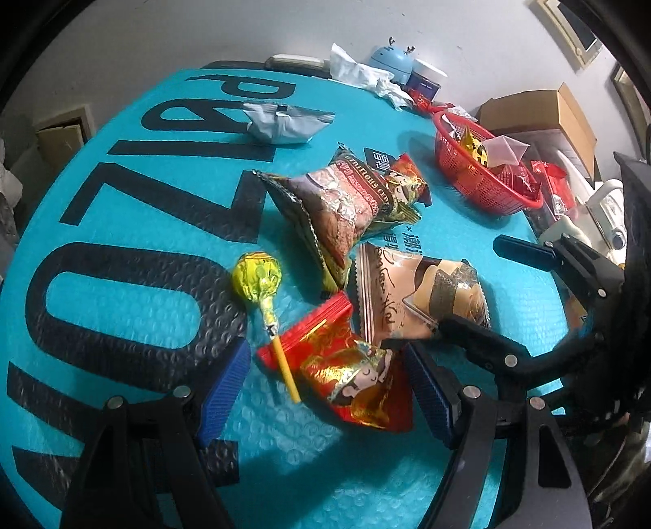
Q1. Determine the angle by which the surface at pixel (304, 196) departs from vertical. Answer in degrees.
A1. 30

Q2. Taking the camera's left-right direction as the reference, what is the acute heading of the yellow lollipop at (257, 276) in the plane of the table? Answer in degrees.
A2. 69

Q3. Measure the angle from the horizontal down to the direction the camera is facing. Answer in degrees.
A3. 56

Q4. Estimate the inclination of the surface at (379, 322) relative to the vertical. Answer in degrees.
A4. 37

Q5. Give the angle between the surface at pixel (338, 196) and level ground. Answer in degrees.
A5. 20

